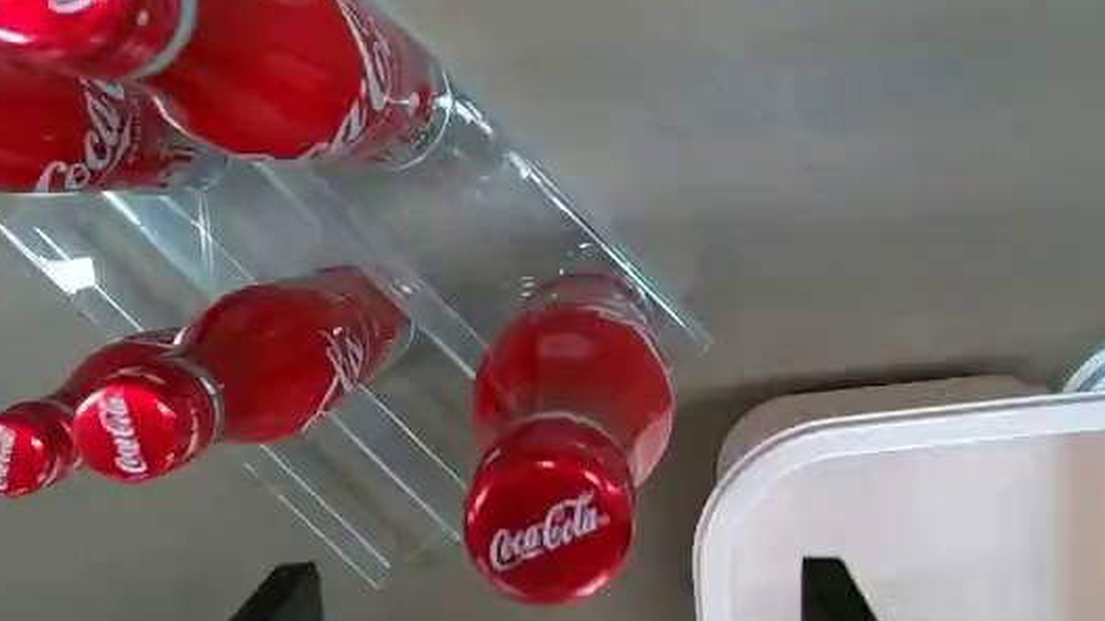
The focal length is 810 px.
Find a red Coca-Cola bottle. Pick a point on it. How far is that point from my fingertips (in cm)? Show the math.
Where the fingertips would meet: at (568, 565), depth ≈ 15.6 cm
Red Coca-Cola bottle: at (271, 355), depth ≈ 24.7 cm
Ahead = object depth − fingertip depth = 24.7 − 15.6 = 9.1 cm
Right of the fingertips ≈ -9.6 cm
Down from the fingertips ≈ -3.2 cm
Distance = √(ahead² + right² + down²) = √(9.1² + (-9.6)² + (-3.2)²) = 13.6 cm
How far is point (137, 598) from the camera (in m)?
0.49
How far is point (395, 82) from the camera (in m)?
0.23
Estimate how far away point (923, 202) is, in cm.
45.2
